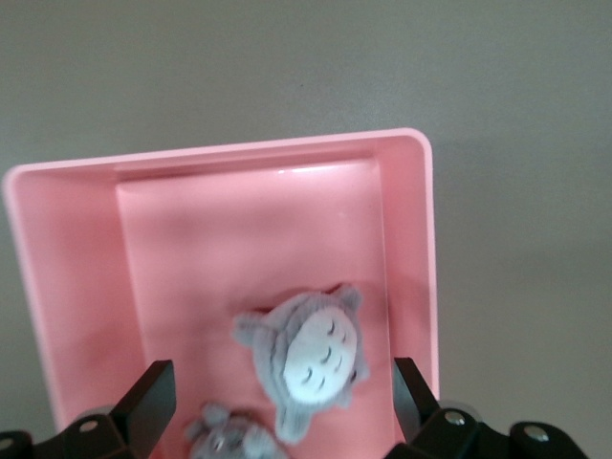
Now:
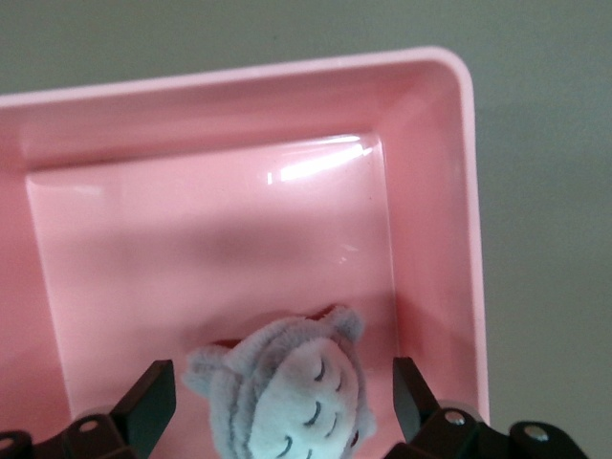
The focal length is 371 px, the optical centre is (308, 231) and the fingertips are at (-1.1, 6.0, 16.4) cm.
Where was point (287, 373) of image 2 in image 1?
[309, 328]
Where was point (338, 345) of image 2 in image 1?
[344, 312]
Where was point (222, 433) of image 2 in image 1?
[265, 367]
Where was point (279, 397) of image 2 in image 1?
[304, 344]
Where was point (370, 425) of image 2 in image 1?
[365, 369]
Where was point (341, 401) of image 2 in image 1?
[345, 348]
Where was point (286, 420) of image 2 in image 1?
[308, 358]
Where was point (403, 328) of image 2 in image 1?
[391, 302]
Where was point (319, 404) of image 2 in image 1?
[330, 348]
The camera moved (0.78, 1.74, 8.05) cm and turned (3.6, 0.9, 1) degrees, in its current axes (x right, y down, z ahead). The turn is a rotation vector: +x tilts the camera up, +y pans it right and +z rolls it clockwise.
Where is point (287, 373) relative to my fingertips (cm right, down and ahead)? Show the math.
Same point in image 1: (309, 328)
Lens distortion: small
Without the rotation = (309, 328) rotated by (-3.6, -0.9, -1) degrees = (305, 353)
Parallax in y = 353 - 373 = -20 px
Pixels from centre = 353 - 231 = 122 px
Depth = (focal length · move down - pixels from centre · move ahead) / parallax = (371 · 1.74 - 122 · 8.05) / (-20) = (645.54 - 982.1) / (-20) = -336.56 / (-20) = 16.8 cm
Right of the camera = (x - centre x) · depth / focal length = (287 - 308) · 16.8 / 371 = -1.0 cm
Down from the camera = (y - centre y) · depth / focal length = (373 - 231) · 16.8 / 371 = 6.4 cm
Offset = (right, down, depth) - fingertips = (-1.0, 6.4, 16.8) - (-1.1, 6.0, 16.4) = (0.1, 0.4, 0.4) cm
Between the fingers? yes
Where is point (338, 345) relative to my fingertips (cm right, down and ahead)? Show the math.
Same point in image 1: (344, 312)
Lens distortion: small
Without the rotation = (344, 312) rotated by (-3.6, -0.9, -1) degrees = (340, 336)
Parallax in y = 336 - 345 = -9 px, too small to triangulate
Estimated depth ≈ 19.8 cm
Right of the camera = (x - centre x) · depth / focal length = (338 - 308) · 19.8 / 371 = 1.6 cm
Down from the camera = (y - centre y) · depth / focal length = (345 - 231) · 19.8 / 371 = 6.1 cm
Offset = (right, down, depth) - fingertips = (1.6, 6.1, 19.8) - (-1.1, 6.0, 16.4) = (2.7, 0.1, 3.4) cm
Between the fingers? no
